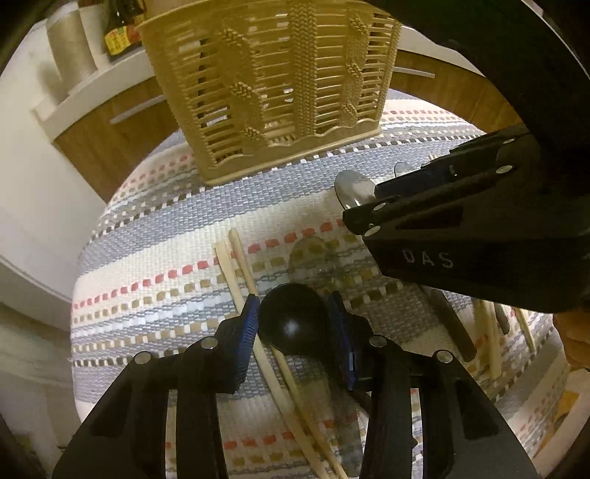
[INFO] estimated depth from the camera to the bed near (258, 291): bed not visible
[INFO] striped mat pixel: (147, 258)
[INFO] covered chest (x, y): covered chest not found
